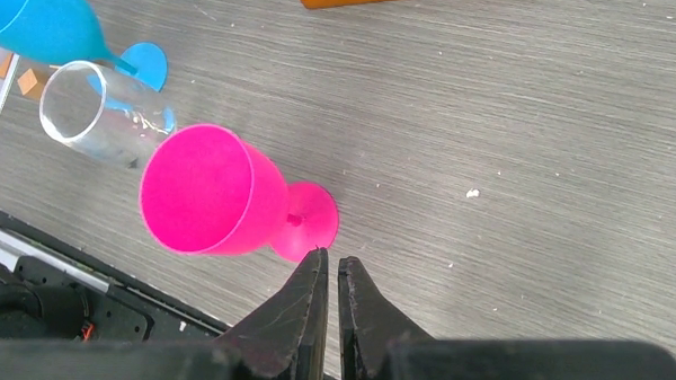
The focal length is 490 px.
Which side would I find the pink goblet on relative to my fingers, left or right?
left
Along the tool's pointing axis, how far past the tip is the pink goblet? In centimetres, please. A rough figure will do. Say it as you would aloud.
fifteen centimetres
